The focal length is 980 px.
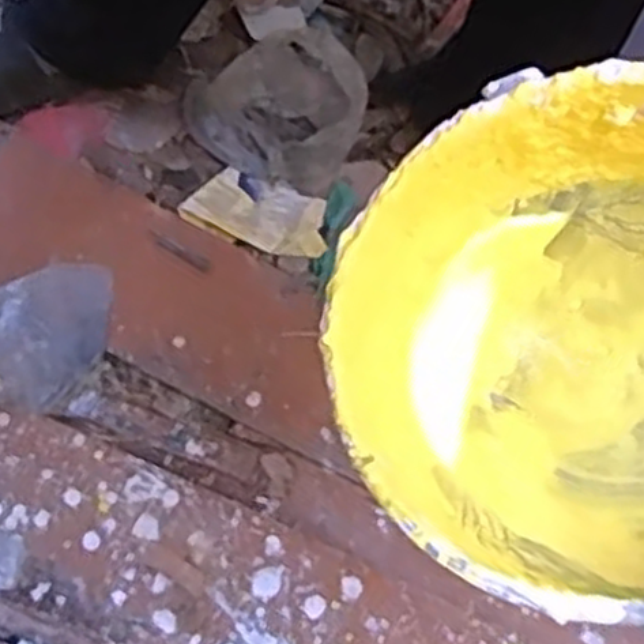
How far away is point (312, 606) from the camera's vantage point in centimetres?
88.4

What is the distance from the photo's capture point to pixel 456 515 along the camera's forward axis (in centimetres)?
38.7

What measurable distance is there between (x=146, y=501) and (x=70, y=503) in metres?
0.072

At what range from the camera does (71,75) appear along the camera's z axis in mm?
935

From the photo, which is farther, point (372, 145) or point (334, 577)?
point (372, 145)

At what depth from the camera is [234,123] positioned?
0.961 m

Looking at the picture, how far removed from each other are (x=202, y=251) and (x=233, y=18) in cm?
25.5

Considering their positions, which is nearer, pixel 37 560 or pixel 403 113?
pixel 37 560

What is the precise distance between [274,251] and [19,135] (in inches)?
11.11

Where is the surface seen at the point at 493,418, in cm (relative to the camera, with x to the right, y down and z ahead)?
(6.8, 3.8, 39.9)

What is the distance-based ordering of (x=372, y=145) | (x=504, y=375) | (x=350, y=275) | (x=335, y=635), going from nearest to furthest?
(x=350, y=275), (x=504, y=375), (x=335, y=635), (x=372, y=145)

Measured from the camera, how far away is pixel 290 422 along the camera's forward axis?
0.946 metres

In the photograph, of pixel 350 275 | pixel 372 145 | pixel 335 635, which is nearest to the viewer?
pixel 350 275

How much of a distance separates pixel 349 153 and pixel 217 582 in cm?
42.9

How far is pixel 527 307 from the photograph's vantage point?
1.335 feet

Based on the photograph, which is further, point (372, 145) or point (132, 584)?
point (372, 145)

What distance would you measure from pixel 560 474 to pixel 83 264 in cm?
66.5

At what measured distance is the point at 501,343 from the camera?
40.6cm

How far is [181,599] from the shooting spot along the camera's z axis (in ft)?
2.934

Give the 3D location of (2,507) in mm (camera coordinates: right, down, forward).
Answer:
(-298, 172, 913)

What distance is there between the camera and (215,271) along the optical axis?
3.166 feet

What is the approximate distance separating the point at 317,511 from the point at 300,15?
1.656 feet

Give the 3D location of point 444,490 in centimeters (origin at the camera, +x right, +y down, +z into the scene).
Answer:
(4.7, 6.5, 39.2)
